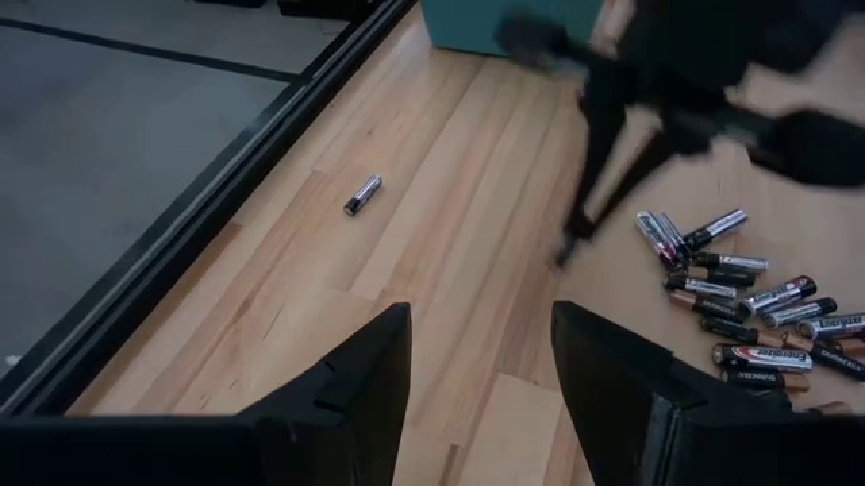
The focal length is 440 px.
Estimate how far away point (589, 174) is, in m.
0.239
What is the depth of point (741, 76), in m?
0.165
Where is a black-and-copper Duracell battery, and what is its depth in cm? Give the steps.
Location: (371, 186)
Endpoints: (346, 214), (379, 177)
Size in pixels = √((379 − 346)² + (214 − 177)²) = 50 px
True size ≈ 4.4 cm
Depth = focal length × true size ÷ size in pixels = 440 × 4.4 ÷ 50 = 38.7 cm
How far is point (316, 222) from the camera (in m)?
0.361
